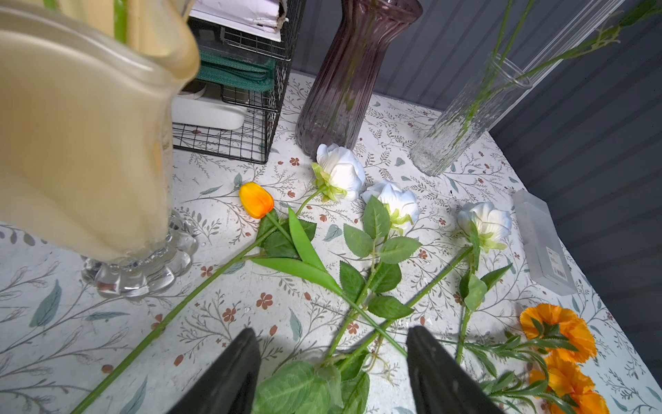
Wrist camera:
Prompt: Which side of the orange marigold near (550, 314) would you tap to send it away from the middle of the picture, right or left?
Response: left

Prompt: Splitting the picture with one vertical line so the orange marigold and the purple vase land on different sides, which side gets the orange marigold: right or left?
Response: right

